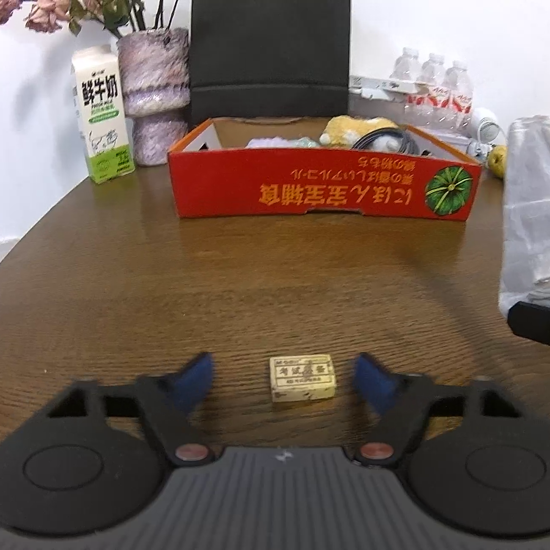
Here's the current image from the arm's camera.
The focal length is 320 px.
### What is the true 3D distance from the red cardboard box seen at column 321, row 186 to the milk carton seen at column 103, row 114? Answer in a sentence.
I get 36.5 cm.

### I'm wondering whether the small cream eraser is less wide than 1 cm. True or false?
False.

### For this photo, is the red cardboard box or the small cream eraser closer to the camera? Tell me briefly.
Looks like the small cream eraser.

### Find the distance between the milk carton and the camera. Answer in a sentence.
The milk carton sits about 37.6 cm away.

